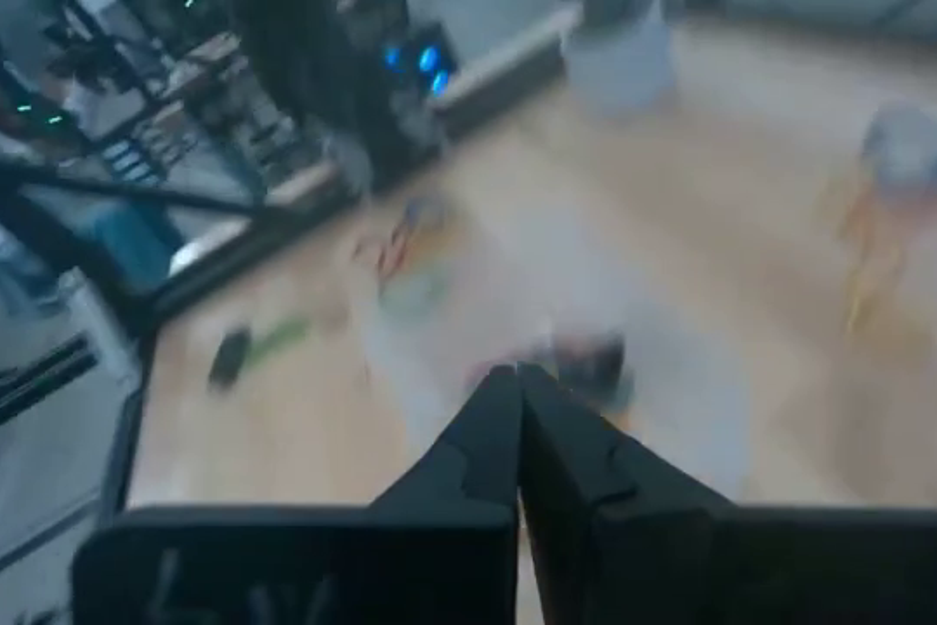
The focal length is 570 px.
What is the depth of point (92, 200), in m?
0.59
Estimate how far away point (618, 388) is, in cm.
32.6
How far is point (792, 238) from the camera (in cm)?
35.2
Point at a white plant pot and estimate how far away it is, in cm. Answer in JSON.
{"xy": [618, 59], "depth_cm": 51.6}
